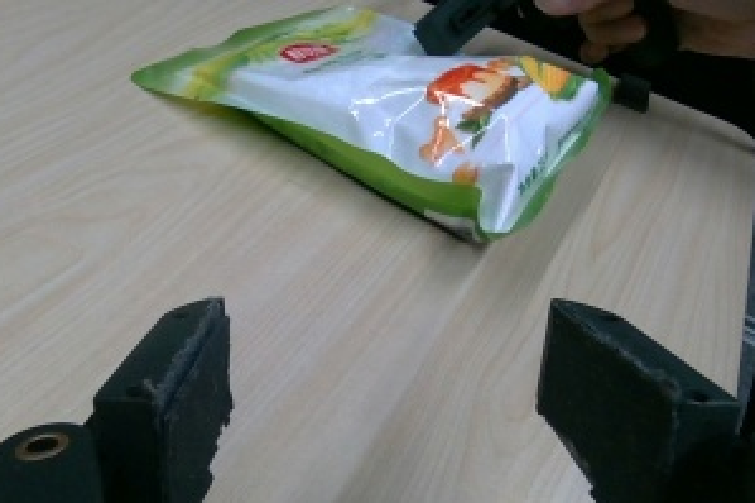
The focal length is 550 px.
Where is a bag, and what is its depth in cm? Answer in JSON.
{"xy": [397, 102], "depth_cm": 23.8}
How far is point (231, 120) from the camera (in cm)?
27.1
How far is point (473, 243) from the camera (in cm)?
23.8
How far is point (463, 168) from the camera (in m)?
0.22
